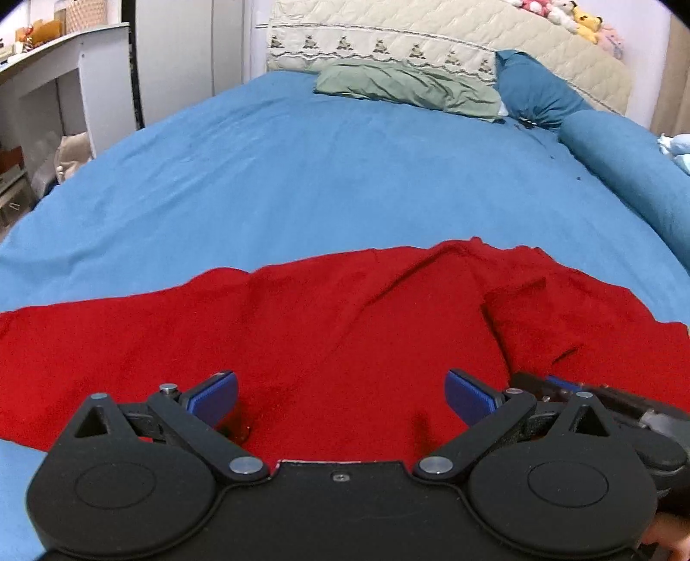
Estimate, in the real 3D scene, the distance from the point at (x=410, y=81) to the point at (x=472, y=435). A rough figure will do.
108 centimeters.
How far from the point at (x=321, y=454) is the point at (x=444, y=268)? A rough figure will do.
20 centimeters.
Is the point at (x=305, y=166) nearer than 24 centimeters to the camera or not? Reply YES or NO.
NO.
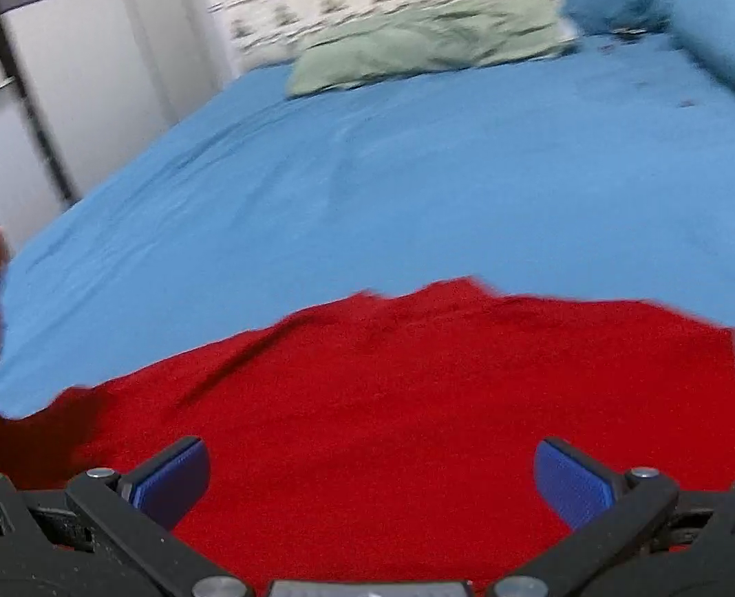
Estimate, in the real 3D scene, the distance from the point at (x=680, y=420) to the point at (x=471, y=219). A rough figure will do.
29 centimeters.
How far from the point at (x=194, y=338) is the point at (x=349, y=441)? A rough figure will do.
20 centimeters.
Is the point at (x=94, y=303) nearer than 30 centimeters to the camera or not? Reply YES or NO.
NO.
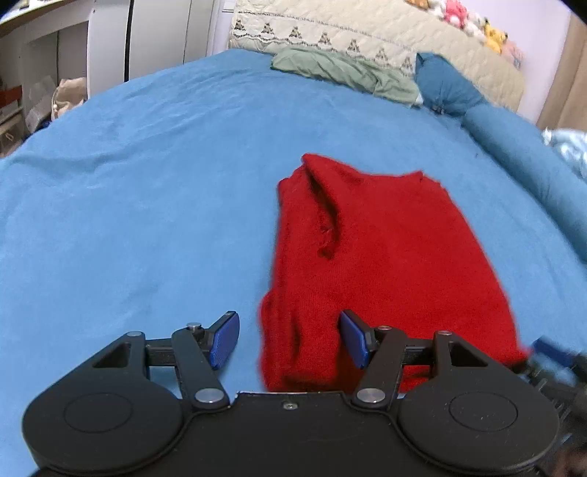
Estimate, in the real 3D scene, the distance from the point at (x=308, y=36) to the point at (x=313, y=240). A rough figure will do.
143 centimeters.
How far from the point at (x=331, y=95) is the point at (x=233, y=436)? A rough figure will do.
83 centimeters.
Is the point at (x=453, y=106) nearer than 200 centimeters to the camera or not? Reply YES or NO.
YES.
